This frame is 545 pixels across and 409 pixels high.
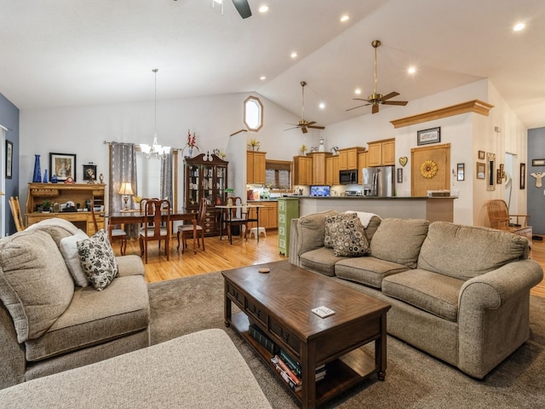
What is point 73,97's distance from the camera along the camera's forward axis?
205 inches

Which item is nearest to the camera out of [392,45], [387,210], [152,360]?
[152,360]

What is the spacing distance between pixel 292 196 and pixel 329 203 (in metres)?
0.81

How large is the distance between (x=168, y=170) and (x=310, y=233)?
4753mm

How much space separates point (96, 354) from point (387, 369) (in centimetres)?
176

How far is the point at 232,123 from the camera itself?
7.71 metres

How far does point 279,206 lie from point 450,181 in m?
3.42

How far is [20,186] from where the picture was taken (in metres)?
5.27

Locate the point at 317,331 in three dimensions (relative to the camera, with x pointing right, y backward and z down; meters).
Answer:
(0.22, -1.36, 0.63)

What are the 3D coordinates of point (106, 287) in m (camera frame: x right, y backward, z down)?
(-1.19, -1.99, 0.59)

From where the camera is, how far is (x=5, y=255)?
4.42 ft

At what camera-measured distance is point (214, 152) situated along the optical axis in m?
7.48

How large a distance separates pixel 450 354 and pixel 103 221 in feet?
20.1

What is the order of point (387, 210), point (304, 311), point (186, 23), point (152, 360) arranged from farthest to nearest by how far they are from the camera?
1. point (387, 210)
2. point (186, 23)
3. point (304, 311)
4. point (152, 360)

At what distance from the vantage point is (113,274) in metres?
2.18

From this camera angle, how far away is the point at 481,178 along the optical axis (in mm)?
5305

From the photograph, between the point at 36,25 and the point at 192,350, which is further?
the point at 36,25

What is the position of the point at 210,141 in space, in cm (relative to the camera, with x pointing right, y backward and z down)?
(-166, -744, -170)

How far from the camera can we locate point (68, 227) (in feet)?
7.92

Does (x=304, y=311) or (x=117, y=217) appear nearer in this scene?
(x=304, y=311)

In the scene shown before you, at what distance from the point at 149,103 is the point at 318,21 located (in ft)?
13.8

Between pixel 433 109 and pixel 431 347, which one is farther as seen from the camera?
pixel 433 109

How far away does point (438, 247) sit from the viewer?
242cm
